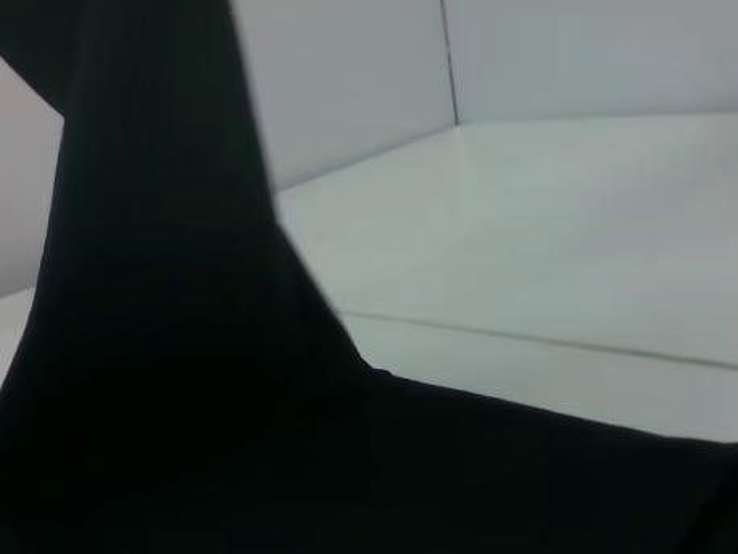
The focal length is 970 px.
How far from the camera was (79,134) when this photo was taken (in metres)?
0.38

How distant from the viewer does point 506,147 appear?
109.8 centimetres

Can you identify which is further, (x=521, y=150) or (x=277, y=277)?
(x=521, y=150)

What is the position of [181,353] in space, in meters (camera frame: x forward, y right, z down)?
(0.443, -0.085, 0.035)

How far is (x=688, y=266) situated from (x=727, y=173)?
0.803 ft

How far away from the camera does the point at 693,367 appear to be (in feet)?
1.56

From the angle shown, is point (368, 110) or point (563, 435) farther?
point (368, 110)

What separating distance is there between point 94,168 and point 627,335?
0.963 ft

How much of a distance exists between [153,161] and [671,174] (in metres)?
0.58

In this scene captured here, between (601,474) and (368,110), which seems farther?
(368,110)

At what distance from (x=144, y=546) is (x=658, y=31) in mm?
861

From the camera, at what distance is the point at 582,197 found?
83.5 cm

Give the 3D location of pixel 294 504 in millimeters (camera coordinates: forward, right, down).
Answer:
(410, -32, 96)

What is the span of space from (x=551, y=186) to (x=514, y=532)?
1.867 ft

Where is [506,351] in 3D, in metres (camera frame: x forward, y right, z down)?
(0.534, 0.076, 0.041)

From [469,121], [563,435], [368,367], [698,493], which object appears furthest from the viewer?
[469,121]

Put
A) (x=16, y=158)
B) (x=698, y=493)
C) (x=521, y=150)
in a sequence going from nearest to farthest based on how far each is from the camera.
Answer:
(x=698, y=493), (x=16, y=158), (x=521, y=150)

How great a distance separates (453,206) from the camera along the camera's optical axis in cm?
88.3

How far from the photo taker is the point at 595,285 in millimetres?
613

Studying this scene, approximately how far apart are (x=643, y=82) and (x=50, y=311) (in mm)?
841

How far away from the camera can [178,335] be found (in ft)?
1.44

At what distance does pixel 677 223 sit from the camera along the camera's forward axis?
2.342 feet

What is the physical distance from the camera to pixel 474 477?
40.3cm
